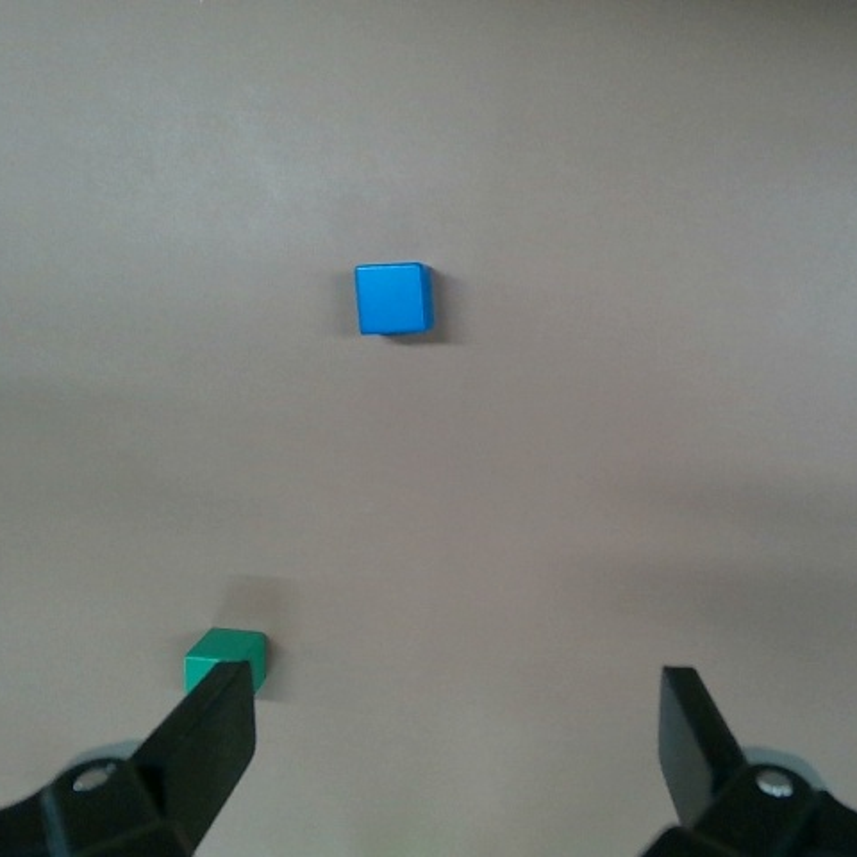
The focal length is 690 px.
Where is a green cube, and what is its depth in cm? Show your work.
Pixel: (225, 643)
Endpoints: (186, 659), (265, 659)
Size in the image = 265 - 186 = 79 px
Actual size ≈ 6.5 cm
Distance from the camera = focal length · actual size / size in the image = 690 · 6.5 / 79 = 56.8 cm
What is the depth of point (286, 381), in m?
0.565
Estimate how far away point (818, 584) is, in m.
0.584
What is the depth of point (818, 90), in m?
0.509
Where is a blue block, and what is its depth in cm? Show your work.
Pixel: (395, 302)
Endpoints: (358, 301), (431, 296)
Size in the image = √((431 - 358)² + (301 - 296)²) = 73 px
Actual size ≈ 5.3 cm
Distance from the camera = focal length · actual size / size in the image = 690 · 5.3 / 73 = 50.1 cm
